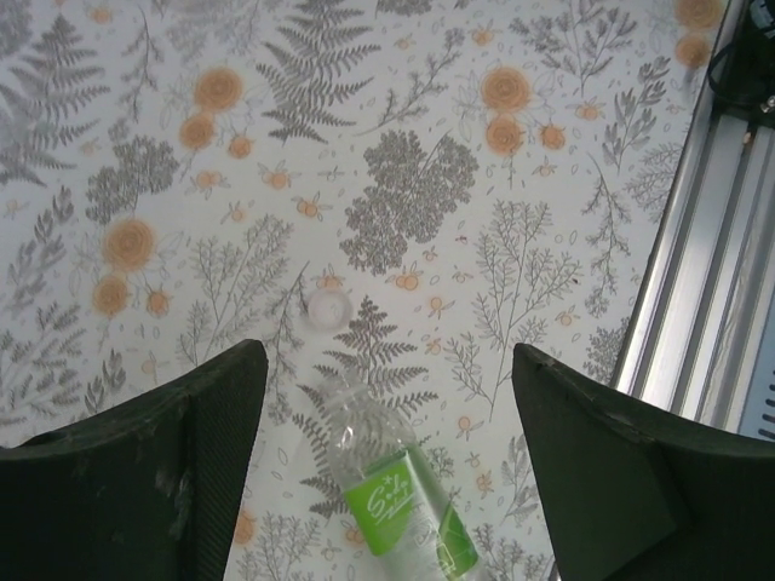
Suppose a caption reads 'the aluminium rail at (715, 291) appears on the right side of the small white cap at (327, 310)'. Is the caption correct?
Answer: Yes.
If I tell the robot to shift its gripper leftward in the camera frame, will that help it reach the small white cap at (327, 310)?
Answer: Yes.
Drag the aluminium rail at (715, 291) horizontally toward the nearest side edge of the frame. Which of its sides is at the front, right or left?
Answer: Right.
